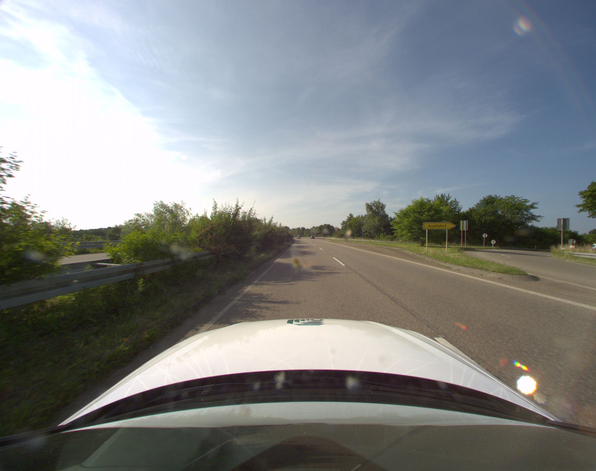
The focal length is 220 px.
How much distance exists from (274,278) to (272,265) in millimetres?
3261

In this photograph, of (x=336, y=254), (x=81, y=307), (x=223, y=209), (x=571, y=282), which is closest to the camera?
(x=81, y=307)

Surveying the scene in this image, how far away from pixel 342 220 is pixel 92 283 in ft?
224

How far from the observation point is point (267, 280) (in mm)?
7428

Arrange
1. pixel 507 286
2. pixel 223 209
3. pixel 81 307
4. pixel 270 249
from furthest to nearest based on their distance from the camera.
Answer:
pixel 270 249
pixel 223 209
pixel 507 286
pixel 81 307

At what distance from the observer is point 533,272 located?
8.62 metres

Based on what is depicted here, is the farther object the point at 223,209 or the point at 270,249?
the point at 270,249

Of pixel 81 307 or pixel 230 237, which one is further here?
pixel 230 237

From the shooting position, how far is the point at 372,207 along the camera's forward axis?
57.4m

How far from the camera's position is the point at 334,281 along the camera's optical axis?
7.28 meters

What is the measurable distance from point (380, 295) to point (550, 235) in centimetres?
7034

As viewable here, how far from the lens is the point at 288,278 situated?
785 cm

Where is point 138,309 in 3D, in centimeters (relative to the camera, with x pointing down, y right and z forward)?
(136, -302, 410)

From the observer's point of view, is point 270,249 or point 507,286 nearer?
point 507,286

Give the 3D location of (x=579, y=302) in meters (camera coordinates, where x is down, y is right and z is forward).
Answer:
(1.41, 5.85, 4.70)

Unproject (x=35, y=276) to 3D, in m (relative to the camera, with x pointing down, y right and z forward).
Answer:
(0.50, -3.23, 2.70)

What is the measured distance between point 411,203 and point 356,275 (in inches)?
951

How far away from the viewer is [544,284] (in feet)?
20.7

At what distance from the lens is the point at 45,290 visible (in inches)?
119

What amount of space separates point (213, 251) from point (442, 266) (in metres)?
9.72

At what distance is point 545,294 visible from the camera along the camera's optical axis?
525 centimetres

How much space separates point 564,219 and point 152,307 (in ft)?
117

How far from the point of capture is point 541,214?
156ft
